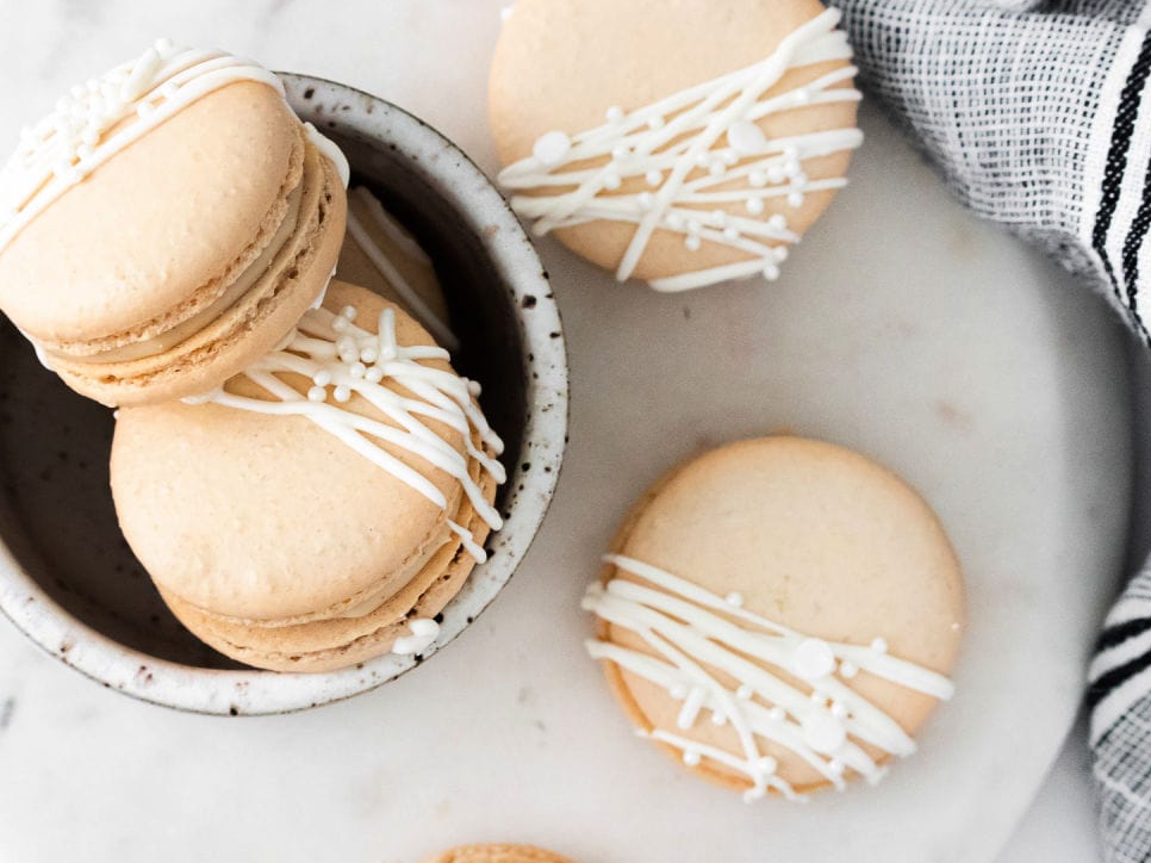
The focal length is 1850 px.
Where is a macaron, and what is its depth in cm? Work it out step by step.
Position in the image: (316, 491)
Opposite edges: (155, 585), (479, 391)
Span in pixels = √((479 − 155)² + (585 − 391)²) = 378 px
Real span ≈ 4.4 cm
Distance from the camera = focal length × real span / span in pixels = 1850 × 4.4 / 378 = 21.5 cm
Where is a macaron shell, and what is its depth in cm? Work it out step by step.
Position in the image: (798, 571)
Opposite edges: (613, 545), (962, 594)
Span in pixels = √((962 − 613)² + (594 − 545)²) = 352 px
Real span ≈ 4.9 cm
Distance from the camera = focal length × real span / span in pixels = 1850 × 4.9 / 352 = 25.8 cm
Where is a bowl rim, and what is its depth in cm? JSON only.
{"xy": [260, 684], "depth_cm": 22.2}
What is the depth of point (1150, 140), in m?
0.247
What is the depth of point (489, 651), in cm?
26.2
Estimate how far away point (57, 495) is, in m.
0.250
